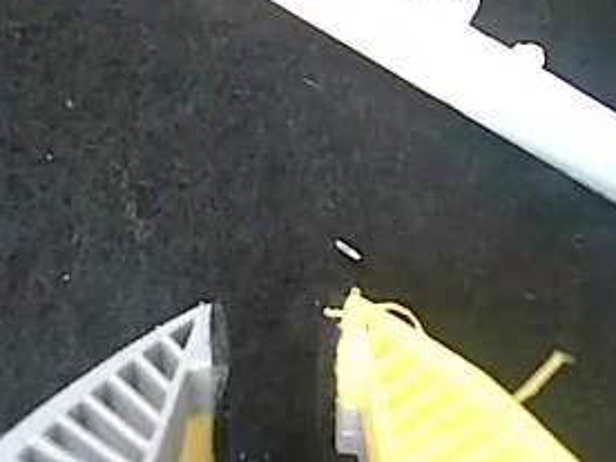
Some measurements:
Point (79, 72) and the white pen at (449, 59) are five centimetres apart.
The camera sees point (208, 117) at a depth of fifteen centimetres.
The camera's distance to the white pen at (449, 59) comes out to fifteen centimetres.
By my estimate, point (30, 39) is fifteen centimetres from the camera.
The distance from point (480, 52) to point (215, 215) is five centimetres.
Along the camera's viewing axis, point (451, 260) is fifteen centimetres out.
Point (409, 280) has a depth from the camera of fifteen centimetres.
